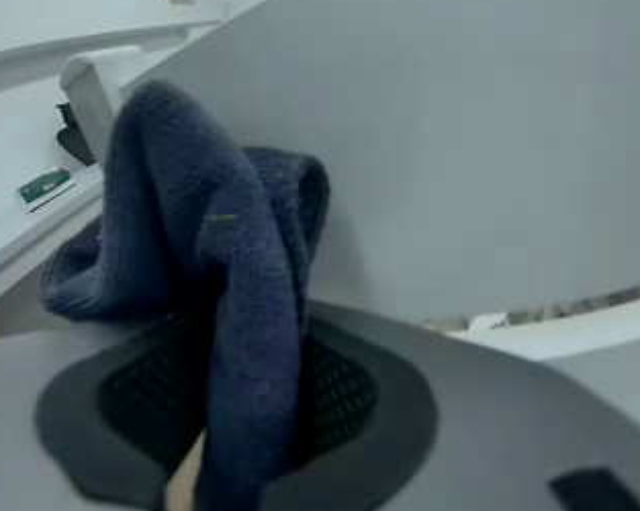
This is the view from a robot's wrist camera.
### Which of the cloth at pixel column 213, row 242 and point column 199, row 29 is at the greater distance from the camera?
point column 199, row 29

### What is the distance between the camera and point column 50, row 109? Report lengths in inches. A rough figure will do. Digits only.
45

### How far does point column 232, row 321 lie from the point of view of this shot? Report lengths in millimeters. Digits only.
70

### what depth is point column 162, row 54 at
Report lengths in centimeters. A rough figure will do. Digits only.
193

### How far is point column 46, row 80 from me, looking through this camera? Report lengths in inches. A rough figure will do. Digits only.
42

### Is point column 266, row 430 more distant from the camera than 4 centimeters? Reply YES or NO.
YES.

